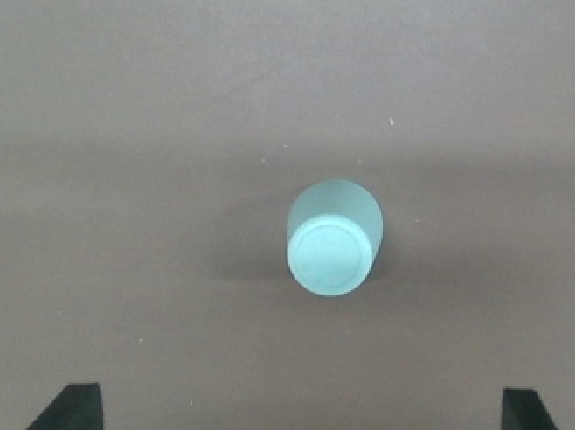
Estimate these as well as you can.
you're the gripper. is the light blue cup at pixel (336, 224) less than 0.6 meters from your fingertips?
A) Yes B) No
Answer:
A
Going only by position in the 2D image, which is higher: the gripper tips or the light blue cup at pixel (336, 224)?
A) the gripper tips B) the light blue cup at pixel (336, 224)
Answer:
B
